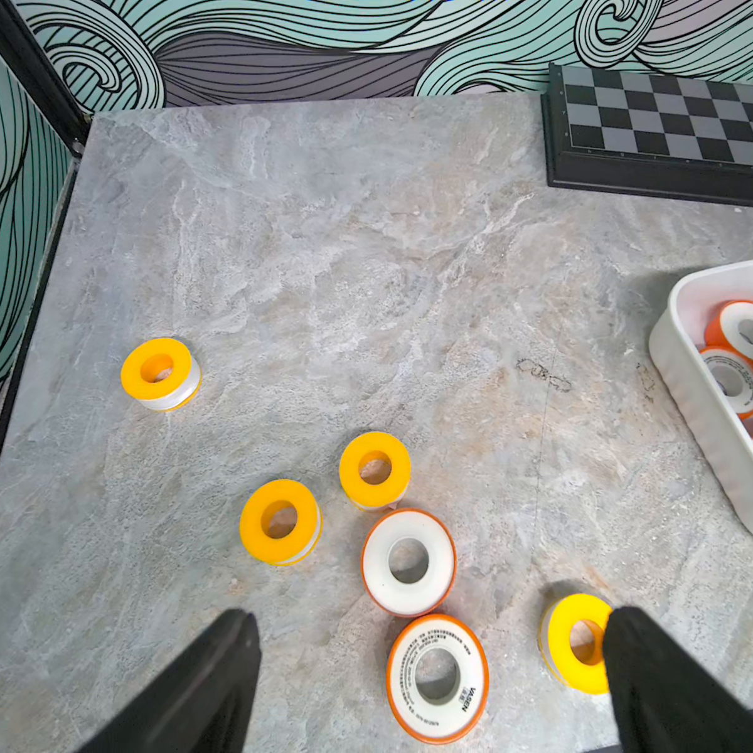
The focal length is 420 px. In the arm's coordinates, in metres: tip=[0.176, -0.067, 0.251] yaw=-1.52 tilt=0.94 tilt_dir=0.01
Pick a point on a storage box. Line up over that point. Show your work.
Storage box: pixel (685, 384)
Spot straight below the gripper: (414, 614)
Gap right in the image: about 0.245 m
Gap up in the image: about 0.174 m
Image right, in the arm's axes = (cos(yaw), sin(yaw)) = (cos(-1.52), sin(-1.52)) = (0.051, -0.999)
Image up, in the arm's axes = (-sin(yaw), cos(yaw)) = (0.999, 0.051)
Move = gap right * image right + gap up * image up = 0.245 * (0.051, -0.999) + 0.174 * (0.999, 0.051) = (0.186, -0.236) m
Goal = tip + move = (0.176, -0.067) + (0.186, -0.236) = (0.362, -0.303) m
Distance to move = sqrt(0.186^2 + (-0.236)^2) = 0.300 m
Lined up already (within 0.02 m)? 0.300 >= 0.02, so no
